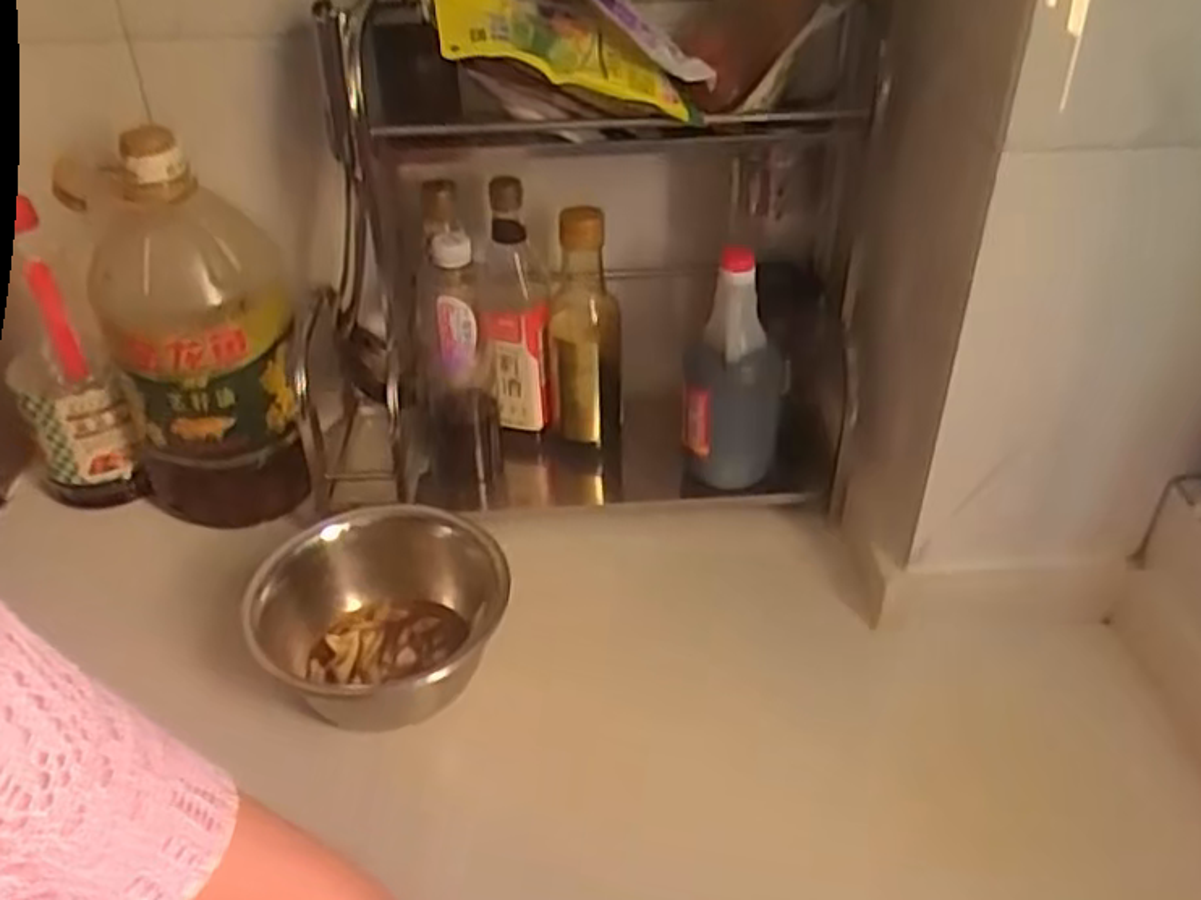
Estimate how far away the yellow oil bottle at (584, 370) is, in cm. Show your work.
Endpoints: (601, 209), (601, 501)
Actual span ≈ 27.2 cm
Apparent span = 501 - 209 = 292 px
Focal length ≈ 1010 px
Depth = focal length × actual span / apparent span = 1010 × 27.2 / 292 = 94.1 cm
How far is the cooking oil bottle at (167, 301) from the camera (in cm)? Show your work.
Endpoints: (135, 126), (262, 523)
Actual span ≈ 35.2 cm
Apparent span = √((262 - 135)² + (523 - 126)²) = 417 px
Depth = focal length × actual span / apparent span = 1010 × 35.2 / 417 = 85.3 cm
